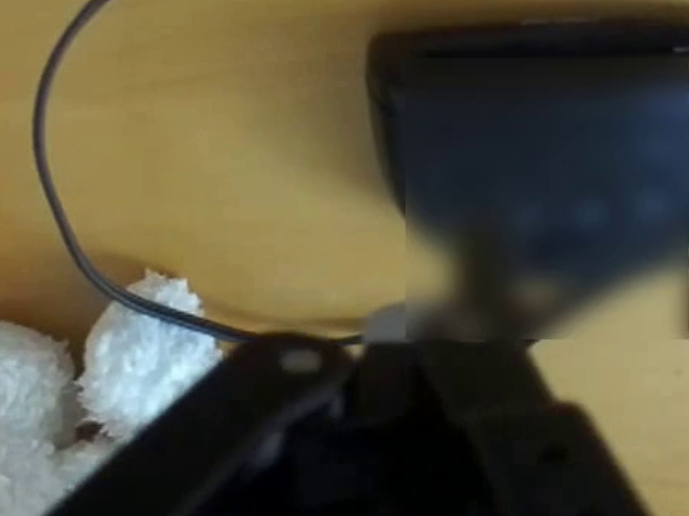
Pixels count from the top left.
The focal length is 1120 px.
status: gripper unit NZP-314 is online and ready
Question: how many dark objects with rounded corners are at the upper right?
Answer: just one

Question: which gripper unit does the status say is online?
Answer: the status says gripper unit NZP-314 is online.

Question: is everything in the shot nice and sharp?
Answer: no, the gripper and much of the dark object at the upper right look blurry.

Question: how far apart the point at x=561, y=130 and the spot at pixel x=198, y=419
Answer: In the real scene, the point at x=561, y=130 and the spot at pixel x=198, y=419 are separated by 18.0 cm, point to point.

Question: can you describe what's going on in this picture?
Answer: a dark gripper is reaching in over a light wooden-looking surface, with a dark object with rounded corners at the upper right. a thin dark cord curves around on the left, and there's some fluffy white stuff at the lower left.

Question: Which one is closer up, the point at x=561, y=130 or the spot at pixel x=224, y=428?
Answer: Of the spot at pixel x=224, y=428 and the point at x=561, y=130, the one nearer the lens is the spot at pixel x=224, y=428.

